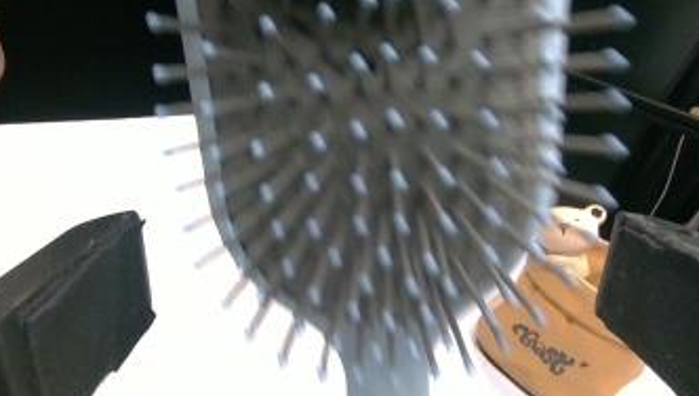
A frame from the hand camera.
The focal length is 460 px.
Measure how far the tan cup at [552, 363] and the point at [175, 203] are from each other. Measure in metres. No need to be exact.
I get 0.26 m.
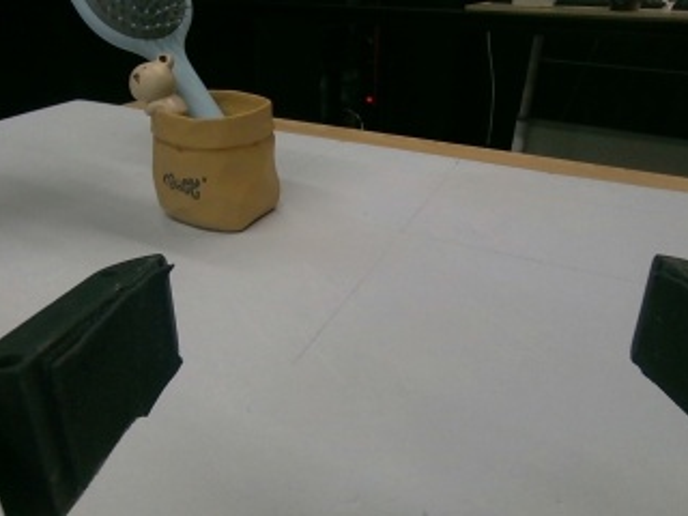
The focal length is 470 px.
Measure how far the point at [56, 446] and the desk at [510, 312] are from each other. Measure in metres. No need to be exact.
I get 0.22 m.
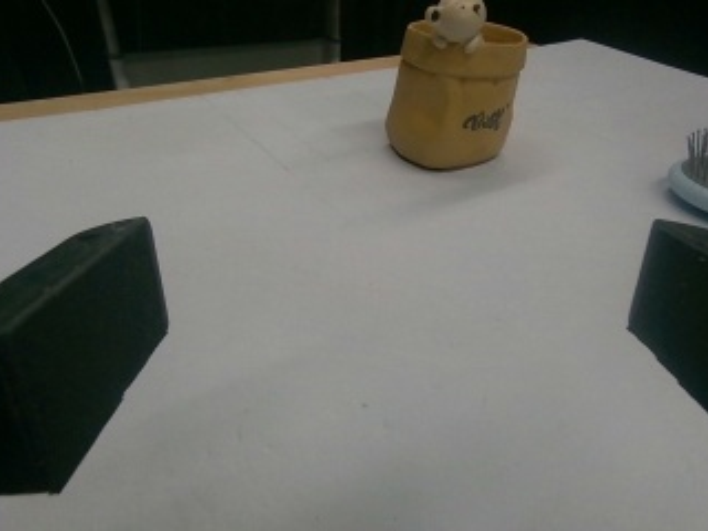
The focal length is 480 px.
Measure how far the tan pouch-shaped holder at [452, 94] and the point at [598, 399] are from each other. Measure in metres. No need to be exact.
I get 0.19 m.
